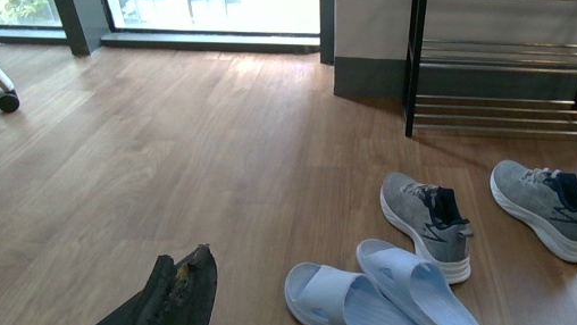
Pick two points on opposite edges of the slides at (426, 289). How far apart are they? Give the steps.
Real span ≈ 8.3 cm
Opposite edges: (405, 313), (442, 273)
Apparent span = √((442 − 405)² + (313 − 273)²) = 54 px
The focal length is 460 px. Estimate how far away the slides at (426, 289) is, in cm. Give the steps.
Depth = focal length × real span ÷ apparent span = 460 × 8.3 ÷ 54 = 70.7 cm
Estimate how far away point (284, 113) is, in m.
1.239
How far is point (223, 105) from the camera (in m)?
1.289
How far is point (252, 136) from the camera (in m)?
1.132
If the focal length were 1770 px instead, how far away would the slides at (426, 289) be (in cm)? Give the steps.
Depth = focal length × real span ÷ apparent span = 1770 × 8.3 ÷ 54 = 272.1 cm
